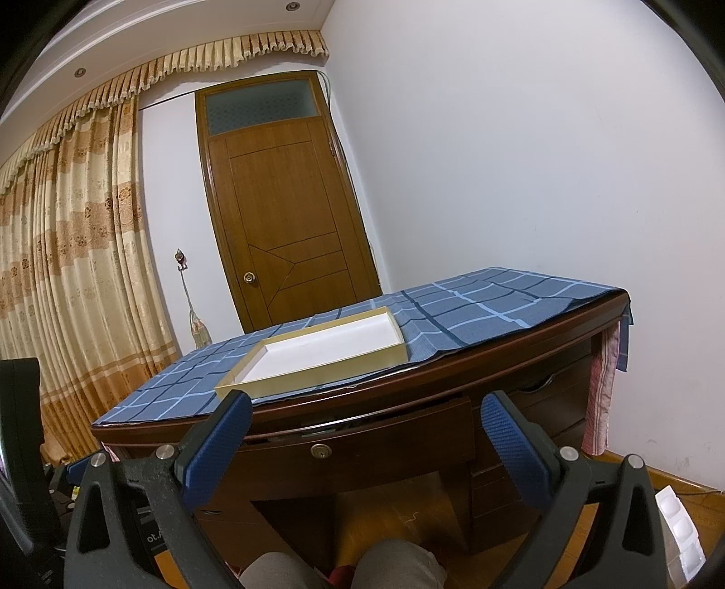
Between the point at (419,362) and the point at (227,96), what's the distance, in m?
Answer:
2.151 metres
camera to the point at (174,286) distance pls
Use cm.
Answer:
141.1 centimetres
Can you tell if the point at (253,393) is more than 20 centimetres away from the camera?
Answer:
yes
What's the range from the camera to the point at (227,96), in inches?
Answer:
53.4 inches
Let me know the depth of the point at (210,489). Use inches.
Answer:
2.8 inches
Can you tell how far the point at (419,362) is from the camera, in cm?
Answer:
36.5 centimetres
